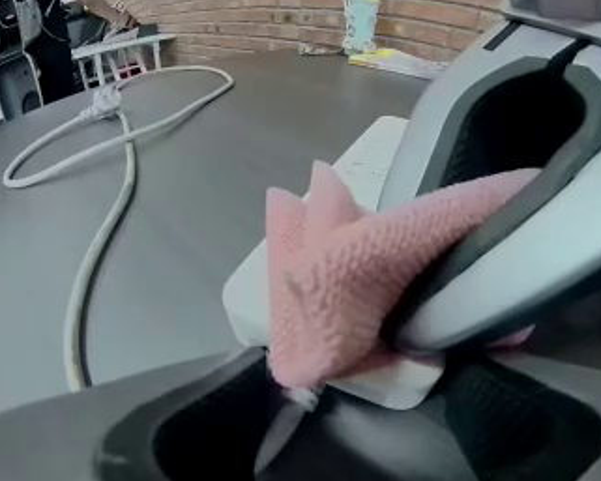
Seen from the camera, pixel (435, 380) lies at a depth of 8.0 cm.
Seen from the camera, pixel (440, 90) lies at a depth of 9.6 cm.
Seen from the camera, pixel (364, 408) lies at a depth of 9.9 cm.
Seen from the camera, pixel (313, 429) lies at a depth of 9.5 cm.
